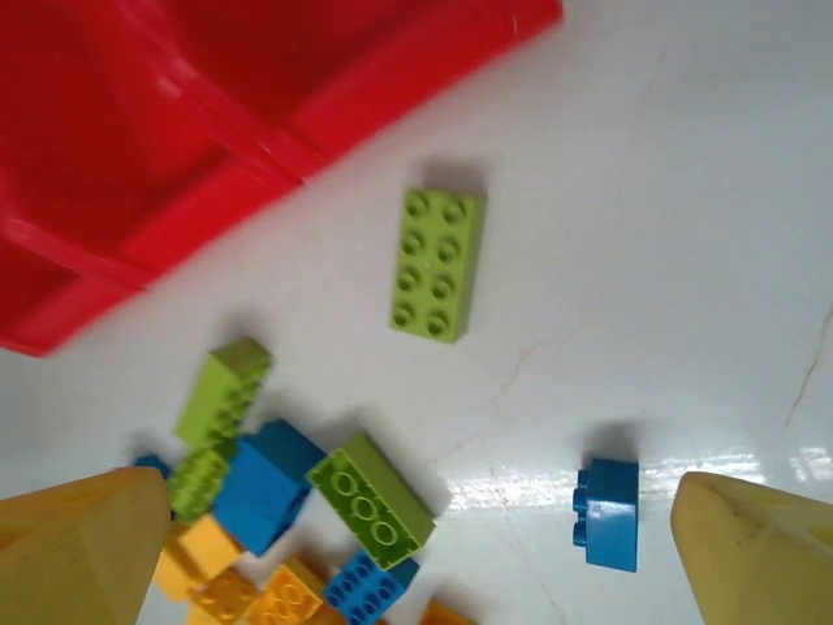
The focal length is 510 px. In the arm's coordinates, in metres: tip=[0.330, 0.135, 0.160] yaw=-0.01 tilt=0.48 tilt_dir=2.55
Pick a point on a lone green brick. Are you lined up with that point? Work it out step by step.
Lone green brick: at (439, 264)
Spot straight below the gripper: (551, 328)
Error right in the image ≈ -0.044 m
Error up in the image ≈ 0.028 m
Image right, in the arm's axes = (cos(yaw), sin(yaw)) = (cos(-0.01), sin(-0.01)) = (1.000, -0.010)
Image up, in the arm's axes = (-sin(yaw), cos(yaw)) = (0.010, 1.000)
Move = error right · image right + error up · image up = -0.044 · (1.000, -0.010) + 0.028 · (0.010, 1.000) = (-0.044, 0.028) m
Target = tip + move = (0.330, 0.135) + (-0.044, 0.028) = (0.286, 0.163) m
Length of the move = √((-0.044)² + 0.028²) = 0.052 m
Lined up (within 0.02 m)? 0.052 ≥ 0.02, so no
